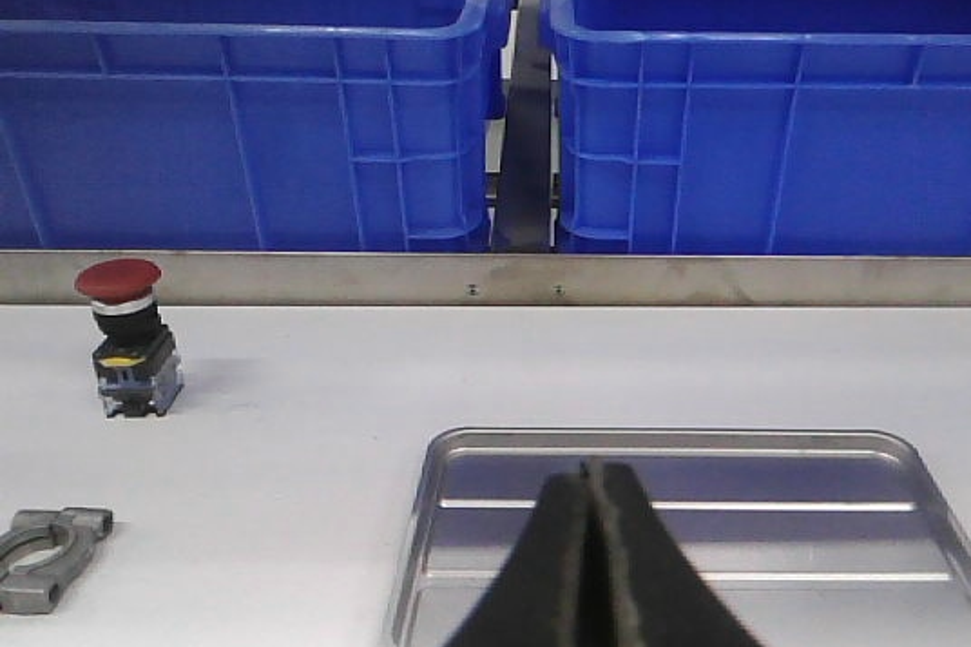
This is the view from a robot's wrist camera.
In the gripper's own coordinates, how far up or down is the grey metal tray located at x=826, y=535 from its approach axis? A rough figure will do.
16 cm down
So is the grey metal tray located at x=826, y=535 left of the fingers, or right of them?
right
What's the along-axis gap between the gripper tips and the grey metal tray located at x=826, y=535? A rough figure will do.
23 cm
